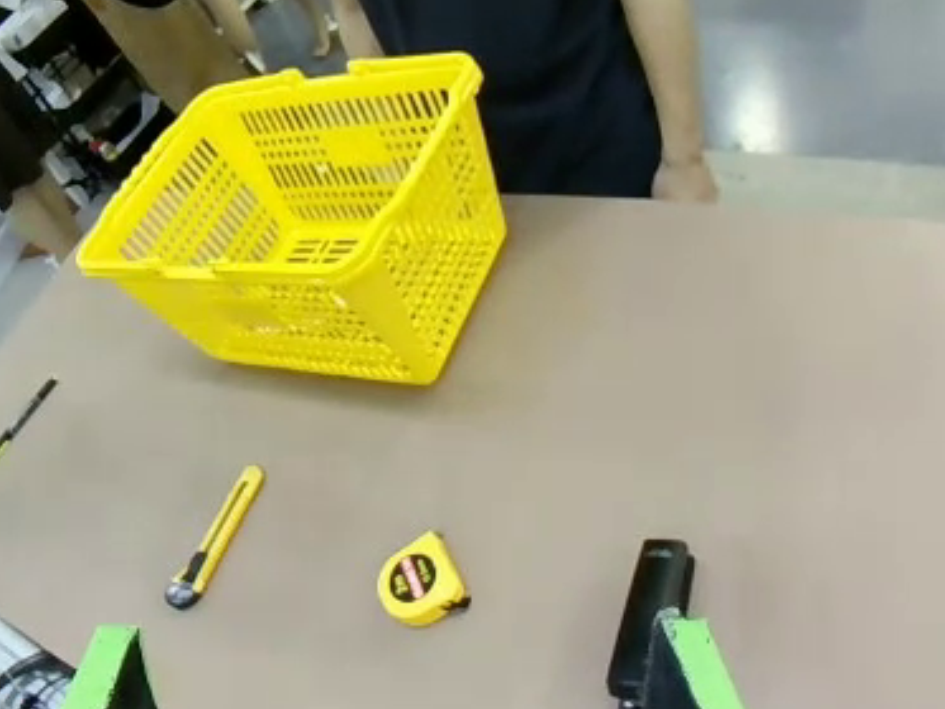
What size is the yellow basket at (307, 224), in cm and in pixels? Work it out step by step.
Actual size ≈ 38.1 cm
Opposite edges: (102, 220), (502, 220)
Apparent size = 502 − 102 = 400 px
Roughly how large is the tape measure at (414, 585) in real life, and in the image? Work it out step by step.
Actual size ≈ 6.0 cm
Opposite edges: (381, 602), (454, 566)
Apparent size = √((454 − 381)² + (602 − 566)²) = 81 px
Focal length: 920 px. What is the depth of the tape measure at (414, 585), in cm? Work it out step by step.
Distance = focal length × actual size / apparent size = 920 × 6.0 / 81 = 68.1 cm
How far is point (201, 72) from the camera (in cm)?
235.5
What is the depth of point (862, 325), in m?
0.639
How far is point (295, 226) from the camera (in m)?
1.012
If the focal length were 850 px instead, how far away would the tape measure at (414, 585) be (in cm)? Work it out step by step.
Distance = focal length × actual size / apparent size = 850 × 6.0 / 81 = 63.0 cm
